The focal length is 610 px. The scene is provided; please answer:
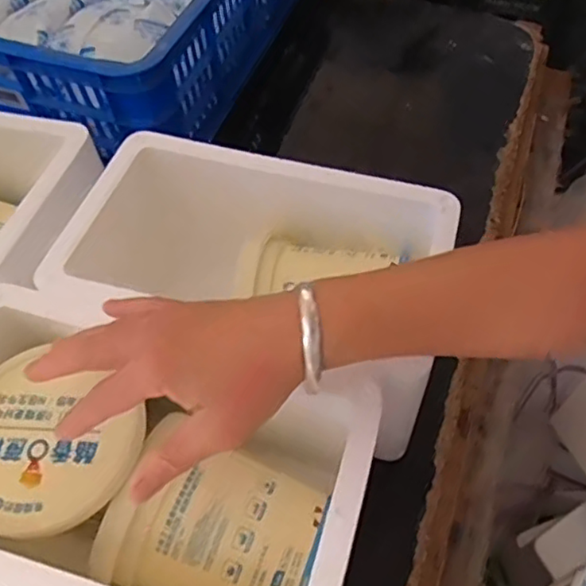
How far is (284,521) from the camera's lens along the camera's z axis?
436 millimetres

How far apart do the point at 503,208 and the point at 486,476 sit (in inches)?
11.97

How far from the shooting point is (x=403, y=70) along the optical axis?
0.88 meters

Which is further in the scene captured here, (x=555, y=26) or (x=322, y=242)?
(x=555, y=26)

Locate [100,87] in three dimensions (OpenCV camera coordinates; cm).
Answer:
(-18.9, -20.5, 60.2)

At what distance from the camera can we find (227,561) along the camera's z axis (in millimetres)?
427

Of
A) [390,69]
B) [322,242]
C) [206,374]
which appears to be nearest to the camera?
[206,374]

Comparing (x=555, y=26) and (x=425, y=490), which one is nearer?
(x=425, y=490)

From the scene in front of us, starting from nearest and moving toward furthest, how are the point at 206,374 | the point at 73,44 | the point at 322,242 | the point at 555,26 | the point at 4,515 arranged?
the point at 206,374 → the point at 4,515 → the point at 322,242 → the point at 73,44 → the point at 555,26

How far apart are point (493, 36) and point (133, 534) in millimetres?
739

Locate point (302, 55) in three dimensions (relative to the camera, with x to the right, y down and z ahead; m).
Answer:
(0.015, -0.378, 0.930)

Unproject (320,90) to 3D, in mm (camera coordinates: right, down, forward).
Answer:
(36, -269, 778)

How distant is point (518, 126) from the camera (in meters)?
0.75

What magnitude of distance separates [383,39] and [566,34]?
1.364 feet

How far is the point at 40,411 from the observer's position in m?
0.44

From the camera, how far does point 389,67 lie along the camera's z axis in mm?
893

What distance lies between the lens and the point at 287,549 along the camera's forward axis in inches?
16.82

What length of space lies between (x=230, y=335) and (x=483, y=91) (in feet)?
2.17

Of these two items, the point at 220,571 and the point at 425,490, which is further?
the point at 425,490

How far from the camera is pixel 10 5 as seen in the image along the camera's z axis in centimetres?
71.3

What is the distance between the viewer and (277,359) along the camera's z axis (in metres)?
0.34

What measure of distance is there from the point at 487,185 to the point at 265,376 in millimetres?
469

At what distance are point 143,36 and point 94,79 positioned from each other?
10.9 centimetres
